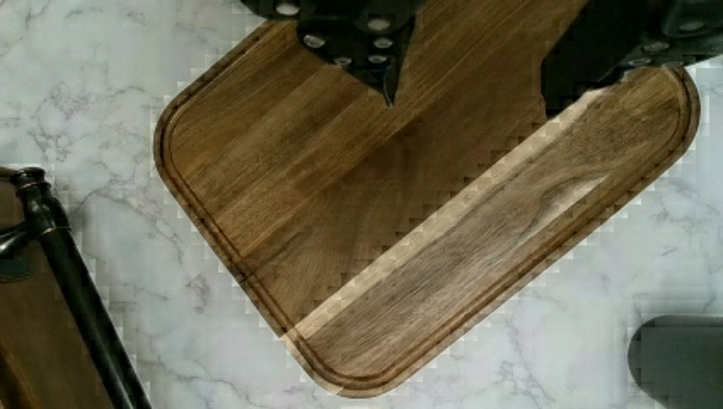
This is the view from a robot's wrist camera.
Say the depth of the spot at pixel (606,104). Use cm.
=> 42.5cm
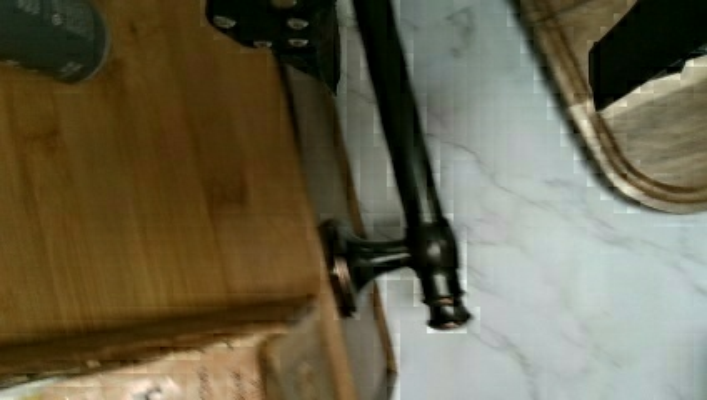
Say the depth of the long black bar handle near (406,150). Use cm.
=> 26.9cm
